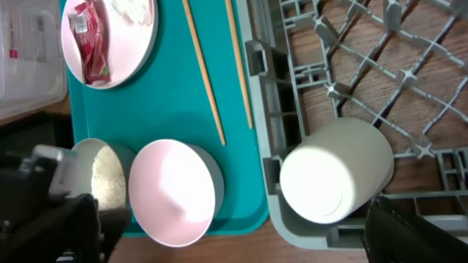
estimated width of the white cup seen at (336, 170) (cm)	6.0
